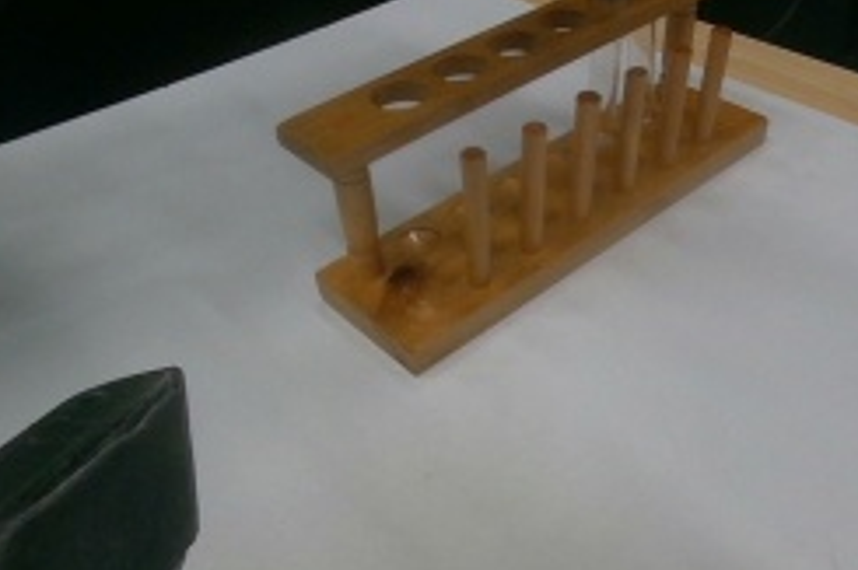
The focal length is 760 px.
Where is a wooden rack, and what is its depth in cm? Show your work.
Position in the image: (432, 278)
Edges: (485, 33), (587, 256)
Span in pixels = √((587 - 485)² + (256 - 33)²) = 245 px
Actual span ≈ 10.2 cm
Depth = focal length · actual span / span in pixels = 760 · 10.2 / 245 = 31.6 cm
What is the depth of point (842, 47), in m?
1.489
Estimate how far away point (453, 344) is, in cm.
30.3
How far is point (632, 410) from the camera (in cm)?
28.1
